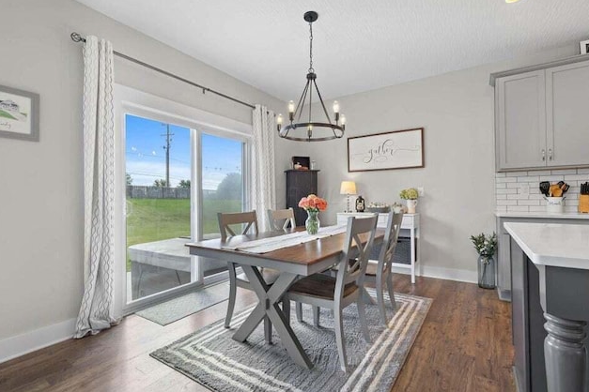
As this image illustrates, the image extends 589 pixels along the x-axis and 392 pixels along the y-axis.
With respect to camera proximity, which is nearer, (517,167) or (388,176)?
(517,167)

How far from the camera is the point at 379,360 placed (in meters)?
1.87

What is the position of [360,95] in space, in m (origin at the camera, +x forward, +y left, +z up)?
(4.41, -1.02, 1.56)

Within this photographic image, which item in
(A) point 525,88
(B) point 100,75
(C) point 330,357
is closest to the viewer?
(C) point 330,357

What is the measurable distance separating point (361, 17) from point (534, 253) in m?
2.48

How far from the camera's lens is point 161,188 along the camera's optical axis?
309 centimetres

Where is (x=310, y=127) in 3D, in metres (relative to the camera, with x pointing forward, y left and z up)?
(2.38, -0.13, 0.58)

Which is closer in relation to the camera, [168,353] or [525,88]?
[168,353]

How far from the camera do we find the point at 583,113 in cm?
278

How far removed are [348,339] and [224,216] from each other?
144cm

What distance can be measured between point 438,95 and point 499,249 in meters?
2.09

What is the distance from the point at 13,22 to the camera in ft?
6.62

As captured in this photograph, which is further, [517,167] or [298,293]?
[517,167]

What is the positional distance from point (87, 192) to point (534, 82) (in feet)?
14.4

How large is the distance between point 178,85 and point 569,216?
4.15 m

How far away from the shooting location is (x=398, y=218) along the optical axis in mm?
2522

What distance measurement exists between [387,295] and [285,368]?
165 centimetres

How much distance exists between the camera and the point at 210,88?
352 centimetres

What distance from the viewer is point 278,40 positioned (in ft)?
9.69

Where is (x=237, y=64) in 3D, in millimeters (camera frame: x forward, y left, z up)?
(3475, 698, 1611)

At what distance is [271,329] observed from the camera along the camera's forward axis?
85.5 inches

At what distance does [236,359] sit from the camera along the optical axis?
1.90 m

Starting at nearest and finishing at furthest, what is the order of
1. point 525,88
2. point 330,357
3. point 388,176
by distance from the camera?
point 330,357
point 525,88
point 388,176
